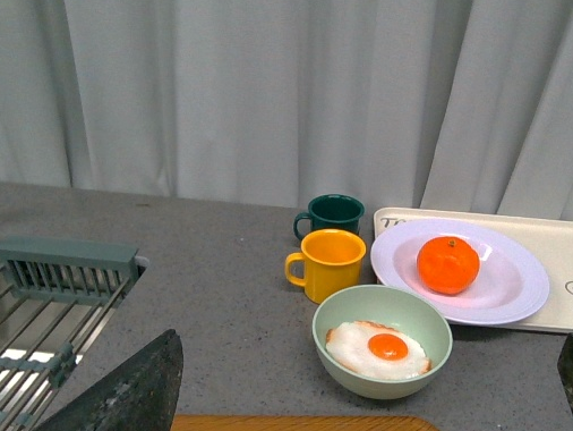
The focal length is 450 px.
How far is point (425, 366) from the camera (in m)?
0.441
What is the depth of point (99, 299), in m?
0.644
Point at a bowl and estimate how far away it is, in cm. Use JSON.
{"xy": [392, 307], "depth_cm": 49.3}
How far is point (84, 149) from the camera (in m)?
0.762
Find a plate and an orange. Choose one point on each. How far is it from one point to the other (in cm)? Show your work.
Plate: at (511, 286), depth ≈ 59.2 cm
Orange: at (447, 263), depth ≈ 55.0 cm
Difference in the image plane ≈ 10.0 cm
Depth difference = 59.2 - 55.0 = 4.2 cm
Total distance = sqrt(difference in the image plane^2 + depth difference^2) = sqrt(10.0^2 + 4.2^2) = 10.8 cm
